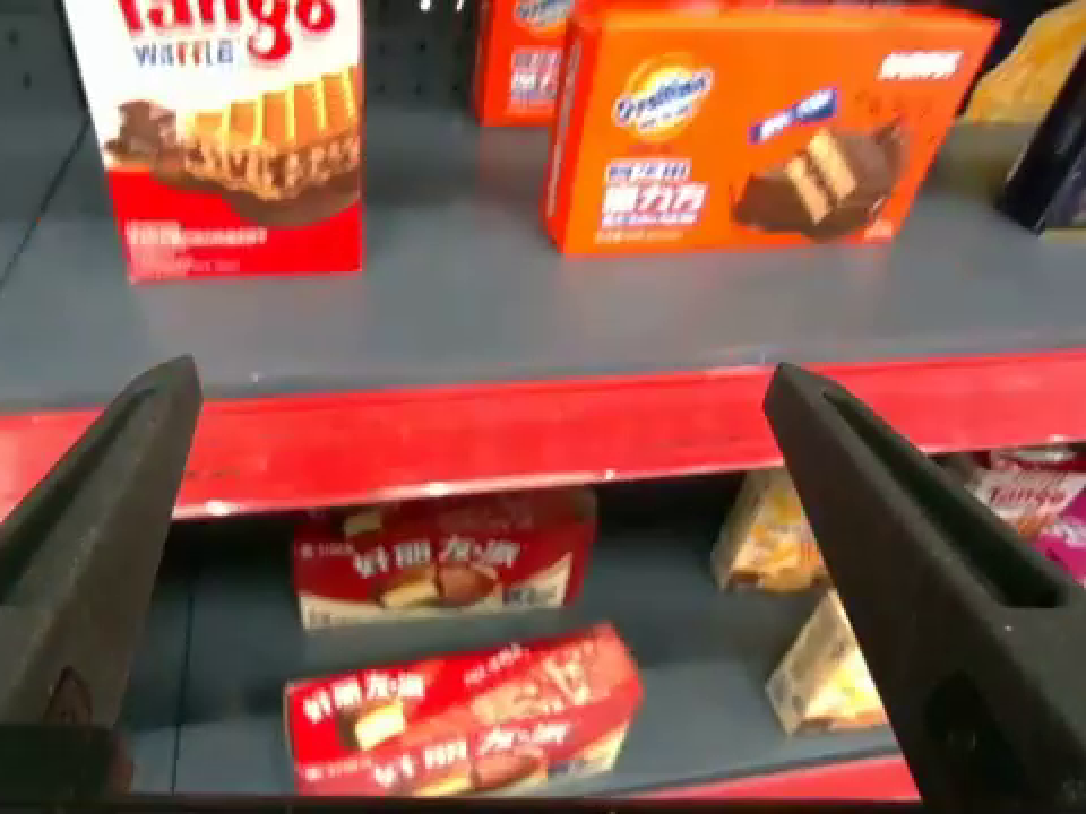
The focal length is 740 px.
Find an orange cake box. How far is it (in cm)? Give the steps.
Position in the image: (752, 120)
Opposite edges: (555, 125), (944, 134)
Size in pixels = √((944 - 555)² + (134 - 125)²) = 389 px
Real size ≈ 17.4 cm
Depth = focal length × real size / size in pixels = 740 × 17.4 / 389 = 33.1 cm
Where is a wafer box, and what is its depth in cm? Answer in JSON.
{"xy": [220, 78], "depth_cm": 26.1}
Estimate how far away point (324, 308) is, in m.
0.29
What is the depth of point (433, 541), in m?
0.61
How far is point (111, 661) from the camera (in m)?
0.09
